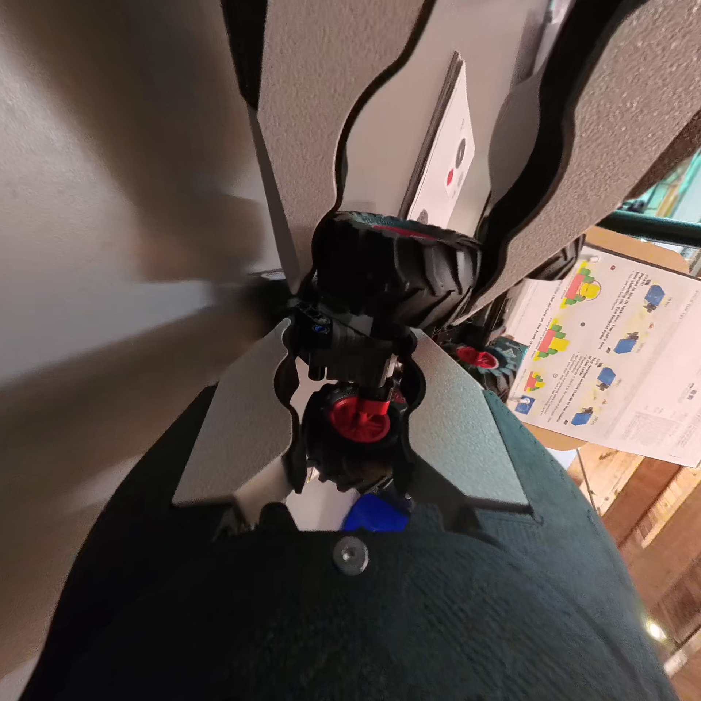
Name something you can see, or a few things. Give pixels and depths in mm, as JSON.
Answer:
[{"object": "dark axle block", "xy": [352, 352], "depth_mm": 118}, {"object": "booklet", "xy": [447, 151], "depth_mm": 268}]

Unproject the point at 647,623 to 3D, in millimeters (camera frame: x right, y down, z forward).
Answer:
(3435, 3157, 3398)

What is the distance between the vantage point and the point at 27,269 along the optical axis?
0.080m

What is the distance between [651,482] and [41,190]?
661.2 centimetres

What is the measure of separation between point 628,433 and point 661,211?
622.4 cm

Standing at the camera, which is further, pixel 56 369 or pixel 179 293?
pixel 179 293

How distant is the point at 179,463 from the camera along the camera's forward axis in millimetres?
68

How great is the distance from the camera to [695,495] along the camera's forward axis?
3277mm

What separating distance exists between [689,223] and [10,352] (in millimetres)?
1020

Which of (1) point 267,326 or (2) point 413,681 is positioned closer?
(2) point 413,681

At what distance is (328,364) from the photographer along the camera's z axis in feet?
0.402

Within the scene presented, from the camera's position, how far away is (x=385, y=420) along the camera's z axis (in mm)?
125

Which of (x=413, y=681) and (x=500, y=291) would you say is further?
(x=500, y=291)

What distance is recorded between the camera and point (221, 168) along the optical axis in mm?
113

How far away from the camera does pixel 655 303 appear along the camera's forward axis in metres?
0.432

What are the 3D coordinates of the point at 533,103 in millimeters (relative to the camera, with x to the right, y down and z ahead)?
(53, -72, 85)

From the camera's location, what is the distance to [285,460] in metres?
0.071

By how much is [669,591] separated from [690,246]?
516.1 centimetres
